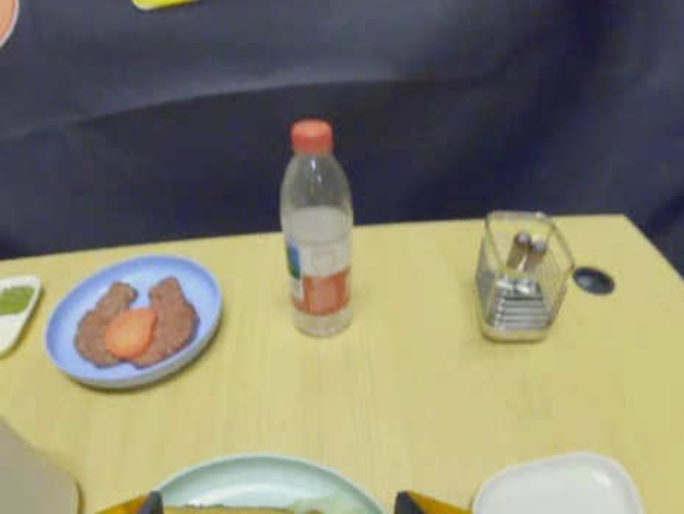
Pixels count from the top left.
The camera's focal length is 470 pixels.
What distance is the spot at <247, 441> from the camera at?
14.4 inches
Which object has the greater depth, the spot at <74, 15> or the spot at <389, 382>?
The spot at <74, 15>
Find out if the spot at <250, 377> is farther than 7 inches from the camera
Yes
